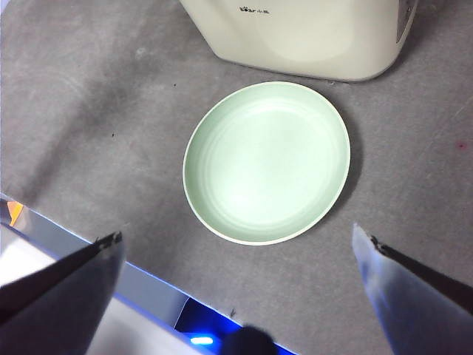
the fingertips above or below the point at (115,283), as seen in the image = above
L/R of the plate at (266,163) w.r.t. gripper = right
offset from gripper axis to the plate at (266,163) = right 29 mm, then down 58 mm
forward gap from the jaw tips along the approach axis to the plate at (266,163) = 262 mm
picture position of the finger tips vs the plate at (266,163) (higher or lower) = lower
